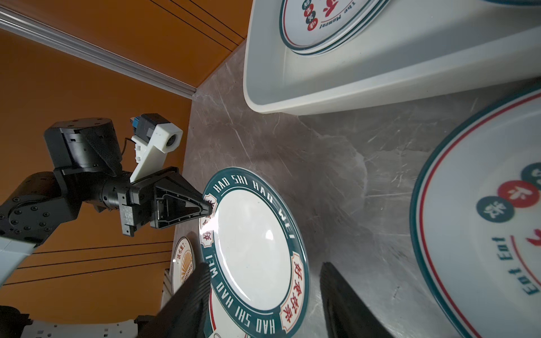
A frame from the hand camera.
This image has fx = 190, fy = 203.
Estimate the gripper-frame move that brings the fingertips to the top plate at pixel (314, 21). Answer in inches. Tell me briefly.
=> Shift 3.2 inches right, 5.5 inches up and 11.4 inches forward.
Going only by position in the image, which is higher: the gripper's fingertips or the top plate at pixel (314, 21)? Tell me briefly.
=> The top plate at pixel (314, 21) is higher in the image.
